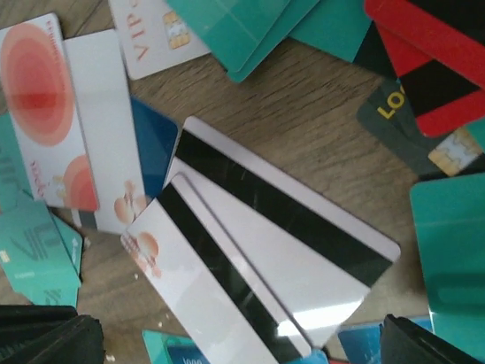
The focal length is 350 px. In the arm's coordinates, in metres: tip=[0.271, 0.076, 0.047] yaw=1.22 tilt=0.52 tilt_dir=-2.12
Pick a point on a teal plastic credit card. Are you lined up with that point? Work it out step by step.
Teal plastic credit card: at (233, 27)
Going straight down, the gripper lands at: (292, 278)
Error right in the picture ~ -0.022 m
Error up in the picture ~ 0.083 m
Picture right, in the arm's axes = (cos(yaw), sin(yaw)) = (cos(1.22), sin(1.22)) = (0.344, 0.939)
Picture up, in the arm's axes = (-sin(yaw), cos(yaw)) = (-0.939, 0.344)
Move = error right * picture right + error up * picture up = -0.022 * (0.344, 0.939) + 0.083 * (-0.939, 0.344) = (-0.086, 0.008) m
Target = tip + move = (0.271, 0.076) + (-0.086, 0.008) = (0.185, 0.084) m
Length of the move = sqrt((-0.086)**2 + 0.008**2) = 0.086 m
Lined up (within 0.02 m)? 0.086 >= 0.02, so no
